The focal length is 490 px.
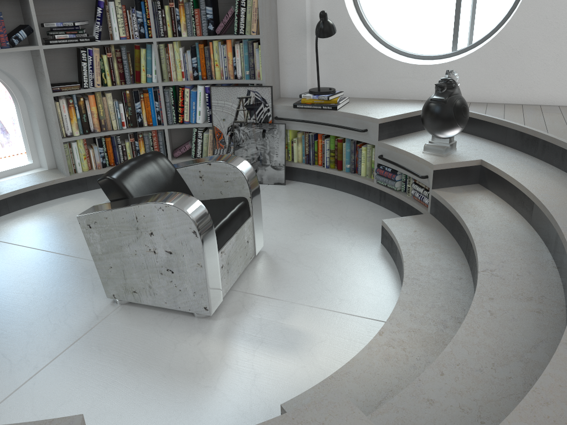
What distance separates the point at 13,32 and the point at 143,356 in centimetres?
299

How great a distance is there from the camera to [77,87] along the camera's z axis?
4.17 m

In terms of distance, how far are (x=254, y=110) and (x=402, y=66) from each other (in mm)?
1340

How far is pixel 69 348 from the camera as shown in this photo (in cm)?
242

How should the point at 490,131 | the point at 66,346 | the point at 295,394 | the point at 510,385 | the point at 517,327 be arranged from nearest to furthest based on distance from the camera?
1. the point at 510,385
2. the point at 517,327
3. the point at 295,394
4. the point at 66,346
5. the point at 490,131

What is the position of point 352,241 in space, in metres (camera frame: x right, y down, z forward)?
(0.47, 0.30, 3.36)

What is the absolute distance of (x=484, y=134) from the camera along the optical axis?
12.1 ft

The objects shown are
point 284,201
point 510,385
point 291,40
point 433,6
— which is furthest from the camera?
point 433,6

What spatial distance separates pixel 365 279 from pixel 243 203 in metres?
0.85

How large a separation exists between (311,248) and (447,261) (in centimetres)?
92

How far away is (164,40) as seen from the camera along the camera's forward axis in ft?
13.9

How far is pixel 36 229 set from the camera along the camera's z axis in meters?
3.73

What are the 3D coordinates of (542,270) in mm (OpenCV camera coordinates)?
(1198, 338, 2271)

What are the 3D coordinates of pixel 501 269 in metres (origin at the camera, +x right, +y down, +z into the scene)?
(1.02, 0.34, 2.29)

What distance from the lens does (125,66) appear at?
4.30m

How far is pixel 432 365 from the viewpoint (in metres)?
1.72

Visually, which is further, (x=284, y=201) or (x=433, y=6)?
(x=433, y=6)

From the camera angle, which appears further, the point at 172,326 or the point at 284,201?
the point at 284,201

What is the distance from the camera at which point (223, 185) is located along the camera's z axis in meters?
3.03

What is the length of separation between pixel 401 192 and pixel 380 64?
1286 mm

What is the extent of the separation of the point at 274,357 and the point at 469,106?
2.74 metres

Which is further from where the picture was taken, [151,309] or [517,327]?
[151,309]

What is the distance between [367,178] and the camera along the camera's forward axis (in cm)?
400
